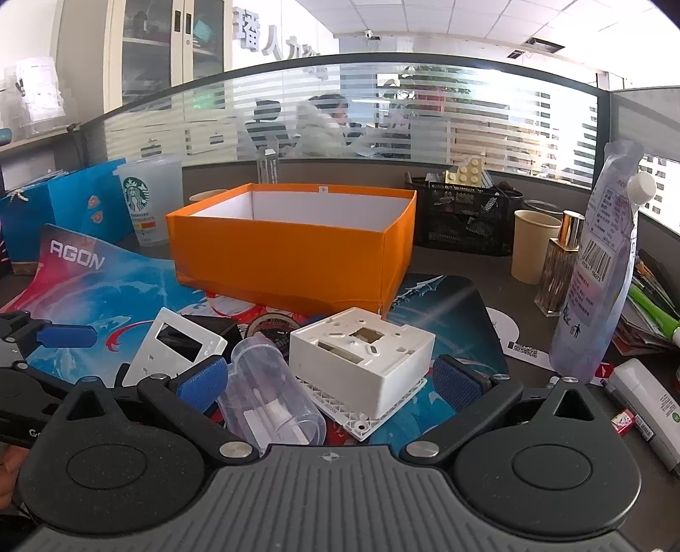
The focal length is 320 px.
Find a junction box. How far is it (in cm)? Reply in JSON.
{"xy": [361, 353], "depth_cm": 21.2}
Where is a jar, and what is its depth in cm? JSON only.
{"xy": [272, 395], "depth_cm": 18.5}
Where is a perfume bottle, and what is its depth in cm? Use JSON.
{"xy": [561, 263], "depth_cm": 29.5}
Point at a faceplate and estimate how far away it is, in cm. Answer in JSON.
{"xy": [174, 348], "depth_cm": 23.4}
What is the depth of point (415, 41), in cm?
370.0
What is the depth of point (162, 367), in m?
0.227
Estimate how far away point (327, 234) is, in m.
0.288
